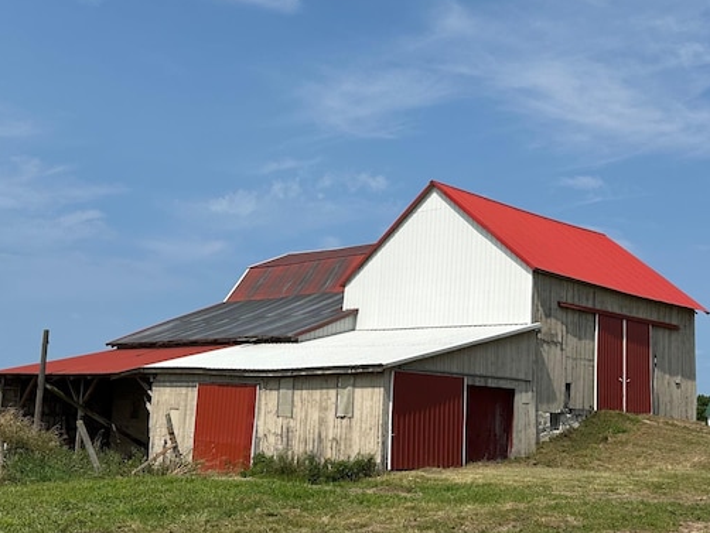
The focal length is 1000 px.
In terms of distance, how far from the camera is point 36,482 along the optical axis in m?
22.3

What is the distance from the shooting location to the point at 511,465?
94.1ft

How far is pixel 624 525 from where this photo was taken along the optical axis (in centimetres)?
1588

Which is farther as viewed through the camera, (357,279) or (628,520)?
(357,279)

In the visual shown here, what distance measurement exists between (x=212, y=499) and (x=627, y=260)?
1103 inches

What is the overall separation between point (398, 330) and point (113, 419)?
12.8m

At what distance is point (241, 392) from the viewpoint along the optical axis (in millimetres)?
29397

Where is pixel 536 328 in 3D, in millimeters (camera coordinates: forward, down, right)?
(31538, 1971, 5750)

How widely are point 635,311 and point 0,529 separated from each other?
27010mm

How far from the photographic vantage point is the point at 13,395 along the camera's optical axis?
42.4 meters

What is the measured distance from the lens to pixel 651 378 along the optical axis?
36.8 metres

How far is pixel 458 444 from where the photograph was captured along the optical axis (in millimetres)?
27907

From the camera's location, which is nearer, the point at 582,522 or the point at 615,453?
the point at 582,522

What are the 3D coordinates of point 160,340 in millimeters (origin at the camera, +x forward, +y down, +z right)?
(43008, 3157, -8337)

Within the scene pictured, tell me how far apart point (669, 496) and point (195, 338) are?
23.5m

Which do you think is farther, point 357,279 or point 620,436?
point 357,279

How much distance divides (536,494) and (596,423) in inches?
547

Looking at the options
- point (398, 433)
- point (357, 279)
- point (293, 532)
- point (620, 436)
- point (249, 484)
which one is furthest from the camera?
point (357, 279)

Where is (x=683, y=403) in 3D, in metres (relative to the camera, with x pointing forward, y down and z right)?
(38.77, 5.35, 12.82)

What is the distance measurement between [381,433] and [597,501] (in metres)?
7.65

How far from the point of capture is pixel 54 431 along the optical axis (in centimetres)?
3009

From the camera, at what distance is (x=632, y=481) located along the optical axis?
23568 millimetres

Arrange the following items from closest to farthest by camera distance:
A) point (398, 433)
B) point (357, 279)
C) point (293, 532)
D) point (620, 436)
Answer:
point (293, 532) → point (398, 433) → point (620, 436) → point (357, 279)
